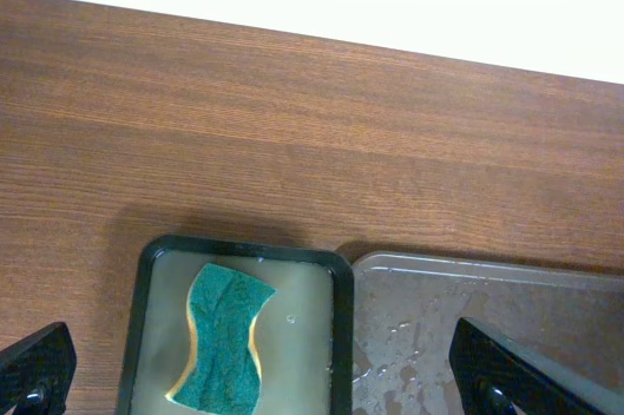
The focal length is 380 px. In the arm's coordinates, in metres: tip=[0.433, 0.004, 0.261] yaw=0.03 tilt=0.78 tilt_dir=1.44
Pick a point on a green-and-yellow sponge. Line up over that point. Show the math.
Green-and-yellow sponge: at (215, 388)
Going straight down, the gripper lands at: (219, 333)
Gap right in the picture ≈ -0.001 m
Gap up in the picture ≈ -0.042 m
Picture right, in the arm's axes = (cos(yaw), sin(yaw)) = (cos(0.03), sin(0.03)) = (1.000, 0.030)
Picture up, in the arm's axes = (-sin(yaw), cos(yaw)) = (-0.030, 1.000)
Move = gap right × picture right + gap up × picture up = -0.001 × (1.000, 0.030) + (-0.042) × (-0.030, 1.000) = (0.000, -0.042) m
Goal = tip + move = (0.433, 0.004) + (0.000, -0.042) = (0.433, -0.038) m
Length of the move = √(0.000² + (-0.042)²) = 0.042 m
Lined up before moving (within 0.02 m)? 0.042 ≥ 0.02, so no
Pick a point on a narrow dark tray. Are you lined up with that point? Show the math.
Narrow dark tray: at (186, 244)
Going straight down, the gripper lands at: (219, 333)
Gap right in the picture ≈ -0.032 m
Gap up in the picture ≈ 0.078 m
Picture right, in the arm's axes = (cos(yaw), sin(yaw)) = (cos(0.03), sin(0.03)) = (1.000, 0.030)
Picture up, in the arm's axes = (-sin(yaw), cos(yaw)) = (-0.030, 1.000)
Move = gap right × picture right + gap up × picture up = -0.032 × (1.000, 0.030) + 0.078 × (-0.030, 1.000) = (-0.034, 0.077) m
Goal = tip + move = (0.433, 0.004) + (-0.034, 0.077) = (0.399, 0.081) m
Length of the move = √((-0.034)² + 0.077²) = 0.084 m
Lined up (within 0.02 m)? 0.084 ≥ 0.02, so no
